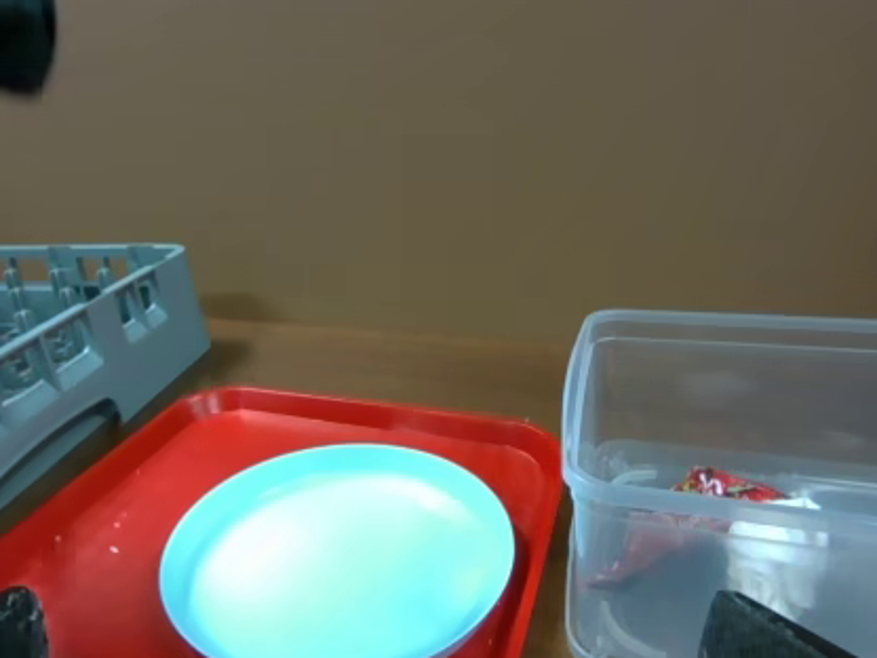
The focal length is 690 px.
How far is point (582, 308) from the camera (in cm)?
59.9
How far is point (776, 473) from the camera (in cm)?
40.1
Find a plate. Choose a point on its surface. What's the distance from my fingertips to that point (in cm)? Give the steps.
Where the fingertips would meet: pixel (371, 622), depth ≈ 9.5 cm
Plate: pixel (340, 555), depth ≈ 37.5 cm
Forward = object depth − fingertip depth = 37.5 − 9.5 = 28.0 cm
Right of the fingertips ≈ -1.8 cm
Down from the fingertips ≈ 6.6 cm
Straight-line distance = √(forward² + right² + down²) = √(28.0² + (-1.8)² + 6.6²) = 28.8 cm
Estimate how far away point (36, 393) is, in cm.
46.1
